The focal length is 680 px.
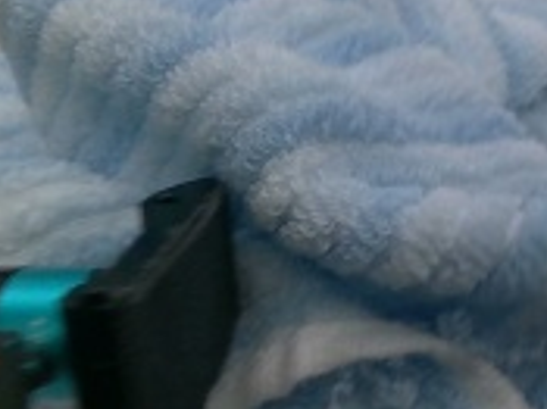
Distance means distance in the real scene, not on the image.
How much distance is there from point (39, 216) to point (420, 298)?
0.058 metres

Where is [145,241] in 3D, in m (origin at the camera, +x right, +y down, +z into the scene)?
(-0.015, 0.004, 0.084)

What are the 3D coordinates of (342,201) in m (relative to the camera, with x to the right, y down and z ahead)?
(0.009, 0.000, 0.088)

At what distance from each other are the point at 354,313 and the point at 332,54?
0.044 m

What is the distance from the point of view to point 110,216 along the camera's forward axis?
108mm

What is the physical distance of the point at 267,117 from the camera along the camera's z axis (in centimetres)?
9.4

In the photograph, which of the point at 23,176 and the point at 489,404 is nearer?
the point at 489,404

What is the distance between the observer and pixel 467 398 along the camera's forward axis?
83mm

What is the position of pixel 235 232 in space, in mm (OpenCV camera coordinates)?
(-5, 4, 99)

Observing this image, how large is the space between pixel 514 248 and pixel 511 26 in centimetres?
7.8

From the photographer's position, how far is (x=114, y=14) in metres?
0.104

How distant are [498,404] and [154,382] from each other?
0.041 m

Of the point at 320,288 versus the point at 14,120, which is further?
the point at 14,120

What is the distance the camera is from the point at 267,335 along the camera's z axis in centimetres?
9.2

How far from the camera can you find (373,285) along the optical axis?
0.087 m

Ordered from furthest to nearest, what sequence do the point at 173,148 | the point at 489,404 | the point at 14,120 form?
the point at 14,120, the point at 173,148, the point at 489,404

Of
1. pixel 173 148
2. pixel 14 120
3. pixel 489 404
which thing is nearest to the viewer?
pixel 489 404

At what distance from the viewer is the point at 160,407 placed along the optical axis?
0.249ft

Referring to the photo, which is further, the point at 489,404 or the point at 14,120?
the point at 14,120

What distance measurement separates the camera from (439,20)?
13.2 cm

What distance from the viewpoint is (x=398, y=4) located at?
0.133 metres

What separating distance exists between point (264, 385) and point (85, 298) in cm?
2.7
